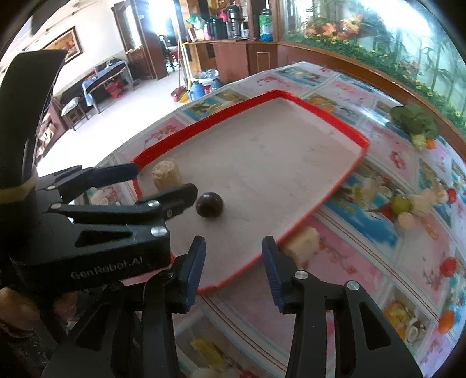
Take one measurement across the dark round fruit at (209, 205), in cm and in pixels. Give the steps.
True size ≈ 2.5 cm
Endpoints: (209, 192), (209, 217)
Apparent size = 217 - 192 = 25 px
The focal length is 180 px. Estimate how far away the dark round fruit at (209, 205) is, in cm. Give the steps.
Depth = focal length × true size / apparent size = 180 × 2.5 / 25 = 18.0 cm
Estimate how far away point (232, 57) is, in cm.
120.4
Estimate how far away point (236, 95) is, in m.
0.337
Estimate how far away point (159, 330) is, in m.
0.045
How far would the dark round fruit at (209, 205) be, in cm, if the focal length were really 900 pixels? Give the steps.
Depth = focal length × true size / apparent size = 900 × 2.5 / 25 = 90.0 cm
